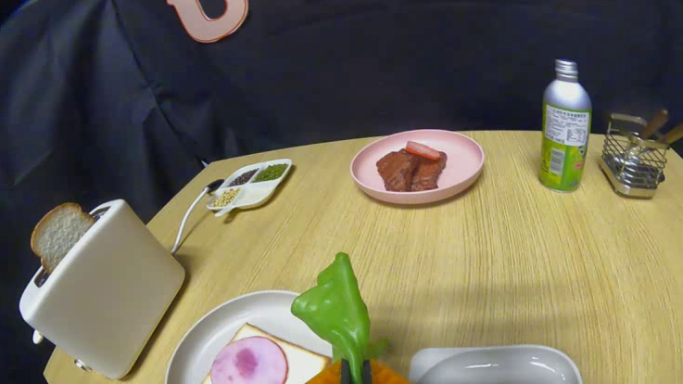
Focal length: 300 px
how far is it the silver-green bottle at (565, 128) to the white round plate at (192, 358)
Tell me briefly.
Roughly 0.479 meters in a straight line.
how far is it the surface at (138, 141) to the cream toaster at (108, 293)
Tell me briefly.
Roughly 0.863 meters in a straight line.
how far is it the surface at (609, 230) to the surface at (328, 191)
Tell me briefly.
Roughly 0.403 meters in a straight line.
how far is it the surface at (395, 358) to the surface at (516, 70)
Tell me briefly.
Roughly 0.607 meters in a straight line.
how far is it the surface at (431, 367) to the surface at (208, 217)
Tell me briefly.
Roughly 0.479 meters in a straight line.
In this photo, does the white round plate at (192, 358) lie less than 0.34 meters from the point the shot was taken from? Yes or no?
Yes.
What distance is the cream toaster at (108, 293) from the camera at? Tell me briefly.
Its depth is about 0.248 meters.
